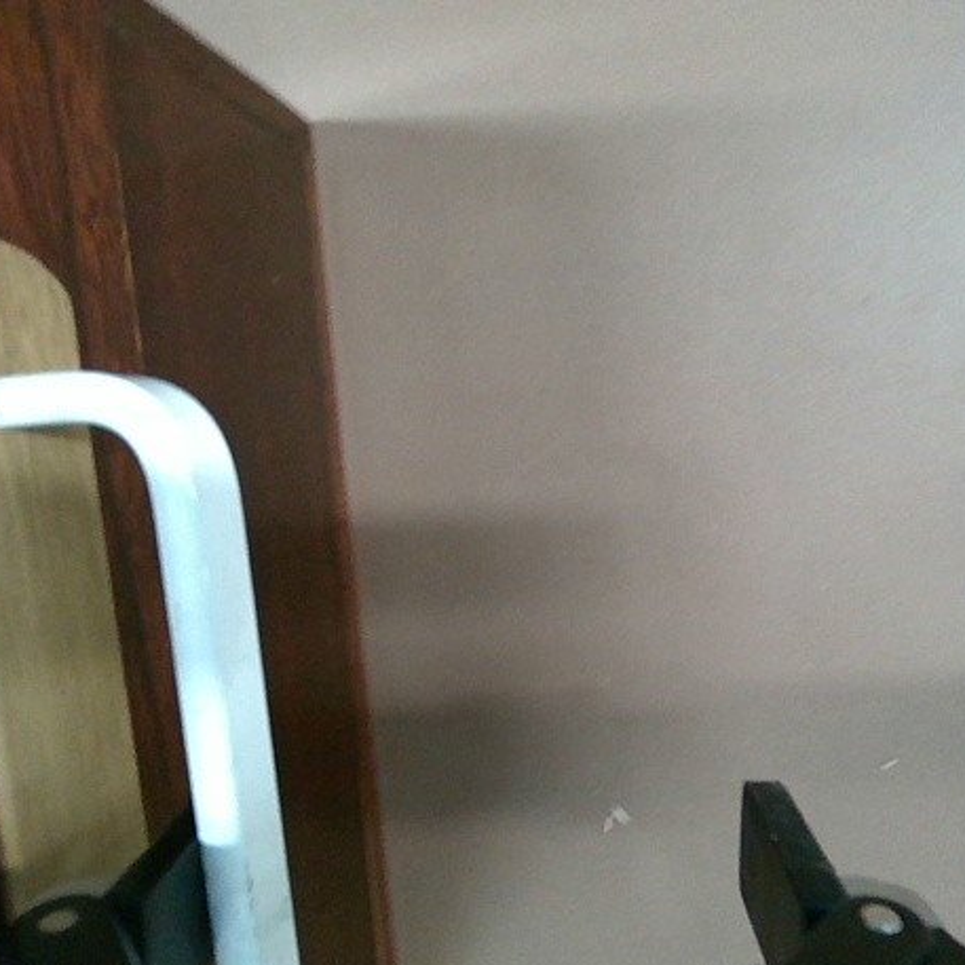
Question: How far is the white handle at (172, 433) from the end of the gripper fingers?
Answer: 9.8 centimetres

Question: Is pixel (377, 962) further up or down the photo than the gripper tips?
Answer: down

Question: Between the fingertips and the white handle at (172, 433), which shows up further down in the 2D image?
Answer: the fingertips

